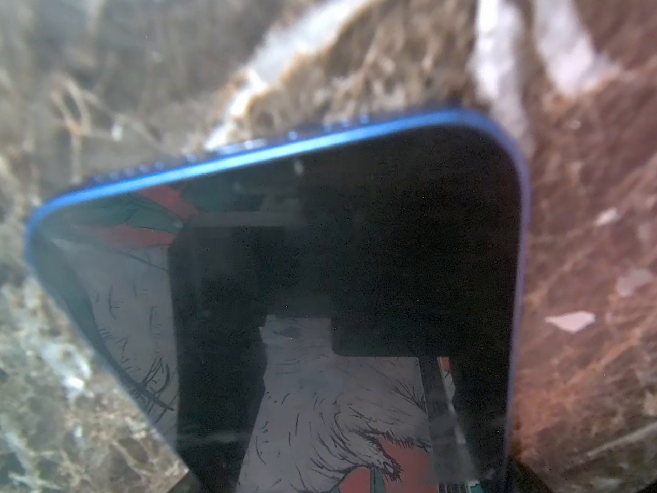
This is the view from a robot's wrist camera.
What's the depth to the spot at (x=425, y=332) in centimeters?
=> approx. 6.3 centimetres
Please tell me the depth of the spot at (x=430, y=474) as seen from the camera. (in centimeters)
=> approx. 8.5 centimetres
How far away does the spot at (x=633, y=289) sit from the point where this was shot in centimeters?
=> approx. 5.7 centimetres
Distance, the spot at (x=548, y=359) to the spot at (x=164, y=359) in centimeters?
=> approx. 7.9 centimetres
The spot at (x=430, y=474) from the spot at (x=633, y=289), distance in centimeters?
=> approx. 6.2 centimetres
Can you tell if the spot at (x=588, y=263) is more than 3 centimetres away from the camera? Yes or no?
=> yes
